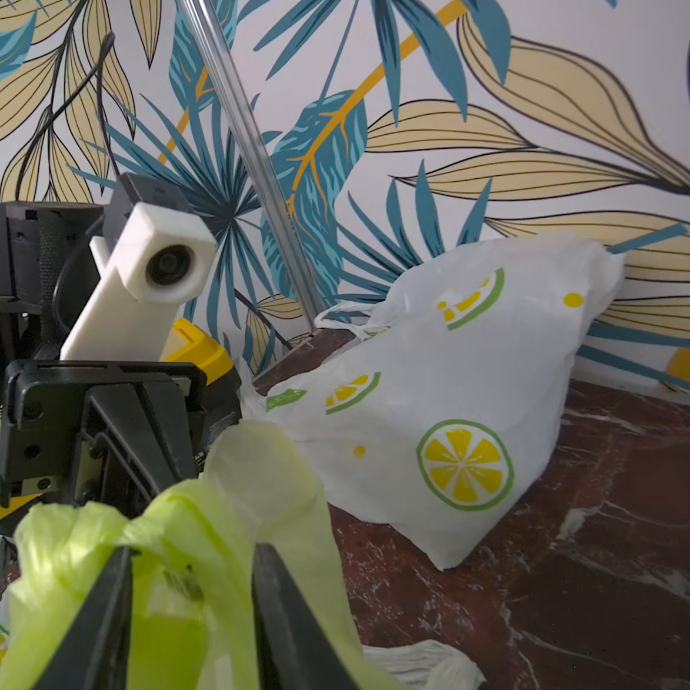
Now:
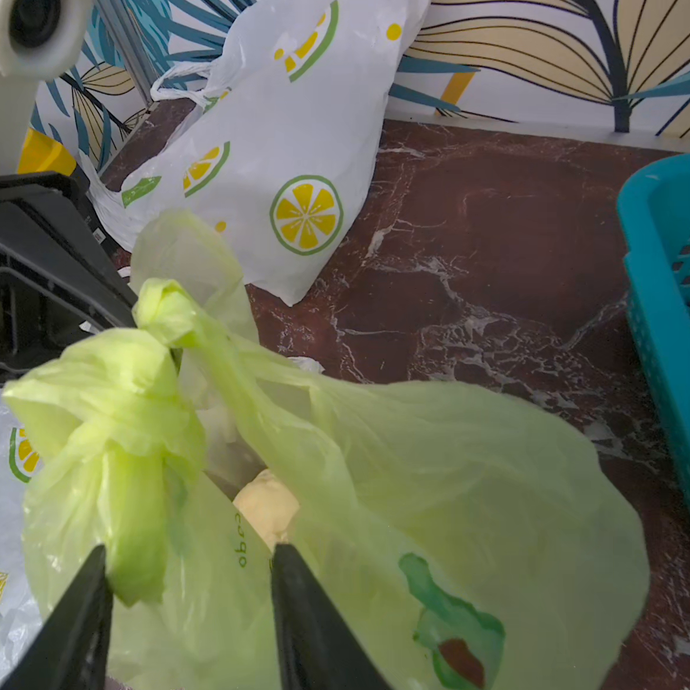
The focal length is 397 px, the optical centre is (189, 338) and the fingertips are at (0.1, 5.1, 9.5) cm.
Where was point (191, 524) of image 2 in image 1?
out of view
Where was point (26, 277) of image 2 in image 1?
[114, 446]
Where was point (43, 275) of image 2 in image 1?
[125, 447]
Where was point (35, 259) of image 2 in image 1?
[123, 433]
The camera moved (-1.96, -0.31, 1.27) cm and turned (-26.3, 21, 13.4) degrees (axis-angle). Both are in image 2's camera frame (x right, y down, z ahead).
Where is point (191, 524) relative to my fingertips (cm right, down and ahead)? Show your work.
Match in image 1: out of view, so can't triangulate
Estimated depth ≈ 10.9 cm
Right of the camera ≈ 0.1 cm
Down from the camera ≈ 4.8 cm
Offset = (right, down, depth) - fingertips = (0.1, 4.8, 10.9) - (0.1, 5.1, 9.5) = (0.0, -0.3, 1.4) cm
Is that point where the fingertips would close? maybe
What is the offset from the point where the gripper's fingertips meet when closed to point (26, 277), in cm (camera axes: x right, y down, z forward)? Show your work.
Match in image 1: (114, 446)
Lens distortion: small, but non-square pixels can throw off triangulation
Estimated depth ≈ 13.0 cm
Right of the camera ≈ -5.3 cm
Down from the camera ≈ -1.8 cm
Offset = (right, down, depth) - fingertips = (-5.3, -1.8, 13.0) - (0.1, 5.1, 9.5) = (-5.4, -6.9, 3.5) cm
Is that point where the fingertips would close? no
